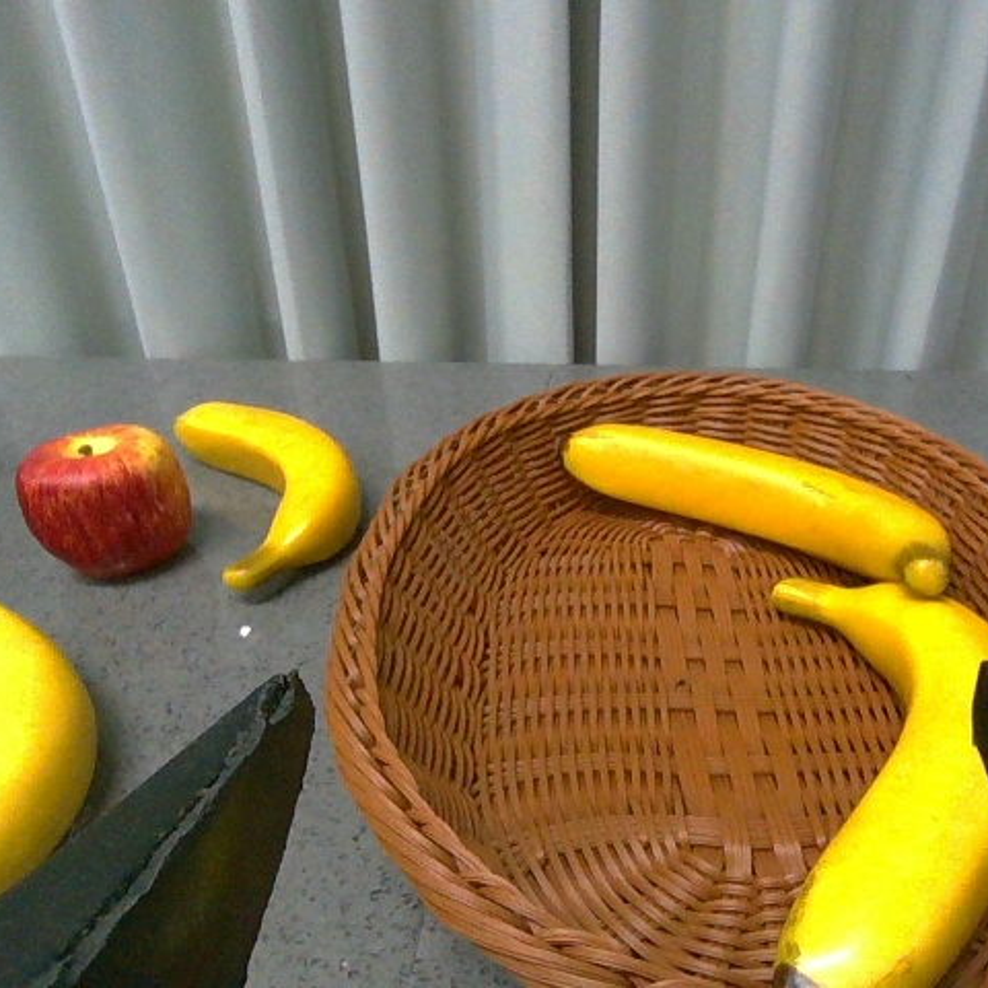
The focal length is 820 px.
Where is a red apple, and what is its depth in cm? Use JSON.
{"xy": [103, 492], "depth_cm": 36.0}
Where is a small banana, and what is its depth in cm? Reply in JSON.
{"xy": [793, 503], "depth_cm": 36.2}
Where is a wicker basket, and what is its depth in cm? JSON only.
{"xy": [606, 760], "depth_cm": 28.1}
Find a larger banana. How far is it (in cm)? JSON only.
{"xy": [900, 890], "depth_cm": 19.5}
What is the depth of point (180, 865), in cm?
7.1
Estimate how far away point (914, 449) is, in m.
0.369
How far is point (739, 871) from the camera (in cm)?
24.5
